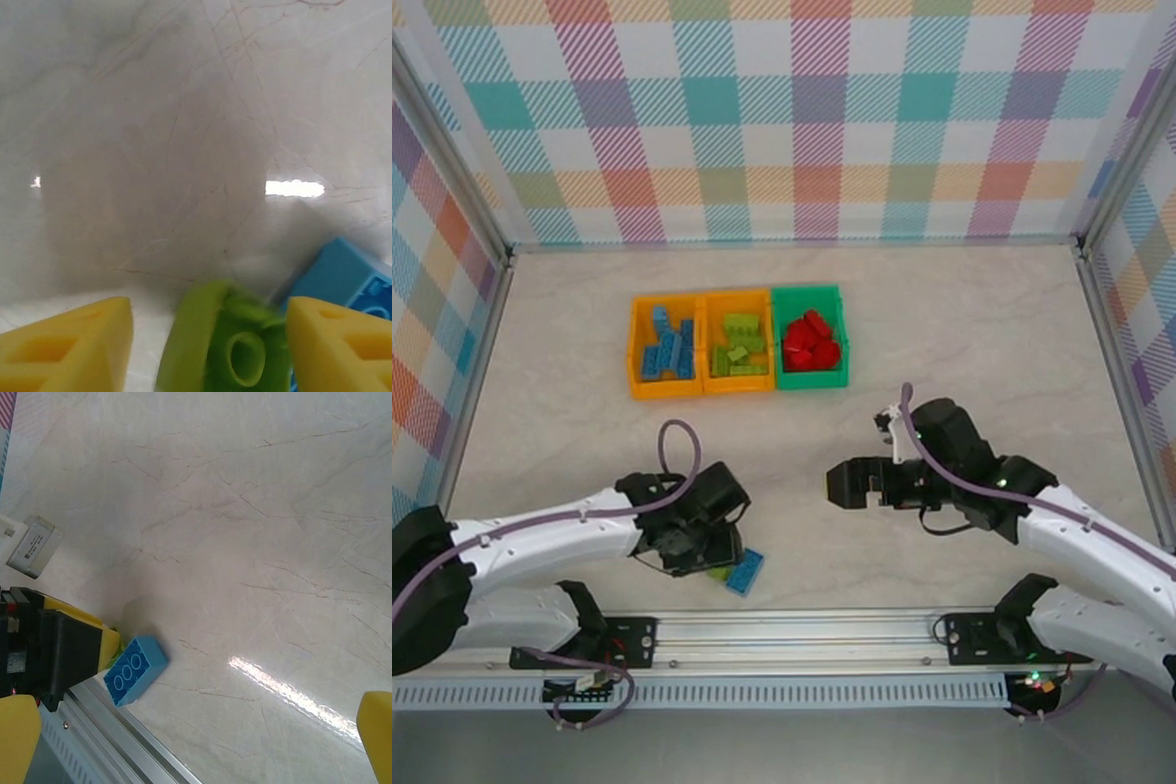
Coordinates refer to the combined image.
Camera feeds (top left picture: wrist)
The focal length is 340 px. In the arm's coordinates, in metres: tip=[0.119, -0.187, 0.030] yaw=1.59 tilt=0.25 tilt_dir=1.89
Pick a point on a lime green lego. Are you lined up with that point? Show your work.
Lime green lego: pixel (225, 345)
Spot straight below the gripper: (209, 314)
Gap right in the image ≈ 0.003 m
Gap up in the image ≈ -0.006 m
Image right, in the arm's axes = (cos(yaw), sin(yaw)) = (cos(1.59), sin(1.59)) = (-0.019, 1.000)
Image up, in the arm's axes = (-sin(yaw), cos(yaw)) = (-1.000, -0.019)
Move = gap right · image right + gap up · image up = 0.003 · (-0.019, 1.000) + (-0.006) · (-1.000, -0.019) = (0.006, 0.003) m
Goal = tip + move = (0.119, -0.187) + (0.006, 0.003) = (0.125, -0.184) m
Distance to move = √(0.006² + 0.003²) = 0.007 m
Lined up (within 0.02 m)? 0.007 < 0.02, so yes
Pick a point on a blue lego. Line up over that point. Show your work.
Blue lego: pixel (362, 285)
Spot straight below the gripper: (209, 314)
Gap right in the image ≈ 0.046 m
Gap up in the image ≈ 0.003 m
Image right, in the arm's axes = (cos(yaw), sin(yaw)) = (cos(1.59), sin(1.59)) = (-0.019, 1.000)
Image up, in the arm's axes = (-sin(yaw), cos(yaw)) = (-1.000, -0.019)
Move = gap right · image right + gap up · image up = 0.046 · (-0.019, 1.000) + 0.003 · (-1.000, -0.019) = (-0.004, 0.046) m
Goal = tip + move = (0.119, -0.187) + (-0.004, 0.046) = (0.115, -0.141) m
Distance to move = √((-0.004)² + 0.046²) = 0.046 m
Lined up before the move (within 0.02 m)? 0.046 ≥ 0.02, so no
